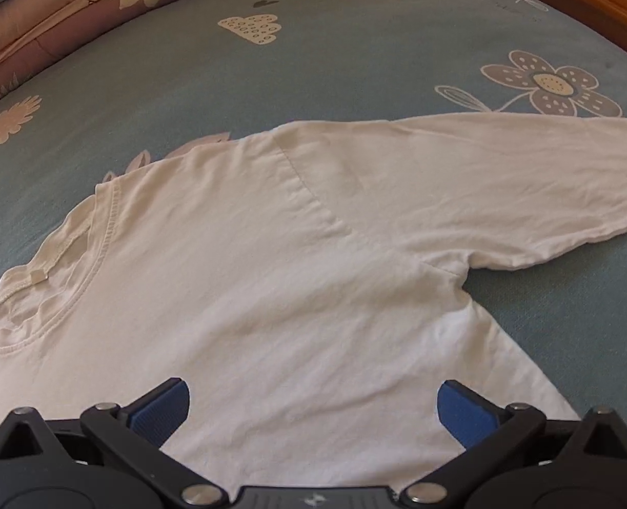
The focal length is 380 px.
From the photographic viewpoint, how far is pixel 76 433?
0.245 ft

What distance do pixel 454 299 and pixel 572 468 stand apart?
0.448 feet

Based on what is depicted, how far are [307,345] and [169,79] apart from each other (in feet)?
1.14

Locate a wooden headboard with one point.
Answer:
(626, 2)

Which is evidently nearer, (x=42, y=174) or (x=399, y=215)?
(x=399, y=215)

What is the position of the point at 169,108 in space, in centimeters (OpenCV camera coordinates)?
(-13.8, -14.5, 33.6)

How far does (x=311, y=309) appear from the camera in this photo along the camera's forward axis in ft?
0.65

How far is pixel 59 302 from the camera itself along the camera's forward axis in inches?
8.72

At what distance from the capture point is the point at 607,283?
0.631 feet

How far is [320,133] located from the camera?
0.28 metres

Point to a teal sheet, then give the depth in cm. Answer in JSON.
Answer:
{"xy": [369, 49], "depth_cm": 37.0}

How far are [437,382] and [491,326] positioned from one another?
0.04 metres

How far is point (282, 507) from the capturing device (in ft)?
0.18

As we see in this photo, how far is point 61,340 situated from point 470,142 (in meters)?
0.32

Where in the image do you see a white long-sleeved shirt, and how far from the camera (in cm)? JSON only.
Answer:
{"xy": [266, 274], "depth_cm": 21.5}

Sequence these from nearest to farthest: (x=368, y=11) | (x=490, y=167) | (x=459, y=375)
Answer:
(x=459, y=375), (x=490, y=167), (x=368, y=11)

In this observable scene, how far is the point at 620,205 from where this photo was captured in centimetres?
22.2

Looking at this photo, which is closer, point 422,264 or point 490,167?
point 422,264

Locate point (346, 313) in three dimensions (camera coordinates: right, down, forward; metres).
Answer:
(0.017, 0.030, 0.196)

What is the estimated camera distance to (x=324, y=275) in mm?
209
